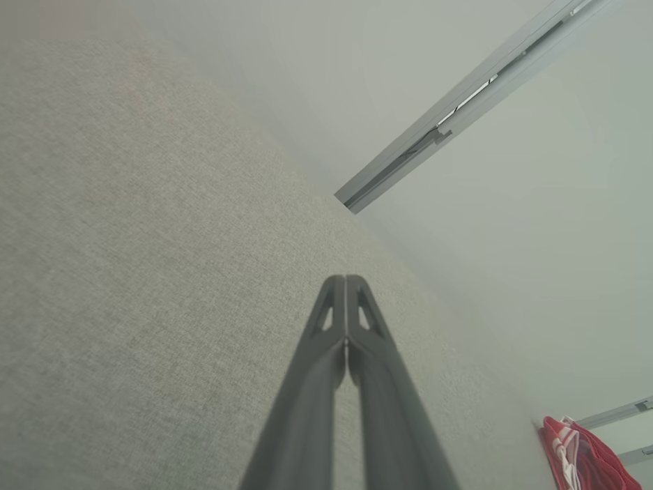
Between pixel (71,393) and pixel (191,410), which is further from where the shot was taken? Pixel (191,410)
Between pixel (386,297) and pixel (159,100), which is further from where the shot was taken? Pixel (386,297)
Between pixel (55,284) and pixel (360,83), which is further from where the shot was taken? Pixel (360,83)
